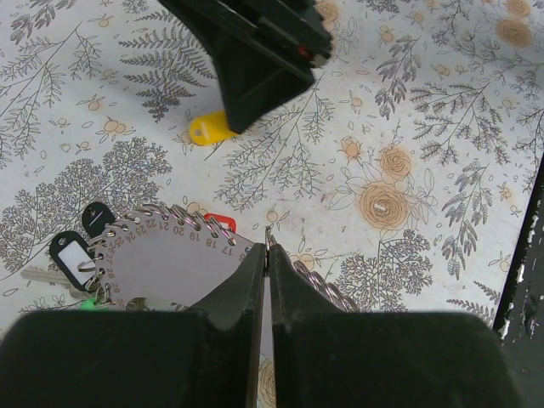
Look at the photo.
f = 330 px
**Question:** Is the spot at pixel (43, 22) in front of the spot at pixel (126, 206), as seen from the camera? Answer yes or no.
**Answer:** No

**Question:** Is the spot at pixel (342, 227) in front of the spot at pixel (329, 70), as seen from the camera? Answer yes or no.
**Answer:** Yes

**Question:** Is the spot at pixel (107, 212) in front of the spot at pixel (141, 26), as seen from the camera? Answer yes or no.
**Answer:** Yes

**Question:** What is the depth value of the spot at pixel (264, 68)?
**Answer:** 20.4 centimetres

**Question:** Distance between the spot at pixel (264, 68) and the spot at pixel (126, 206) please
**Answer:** 13.6 centimetres

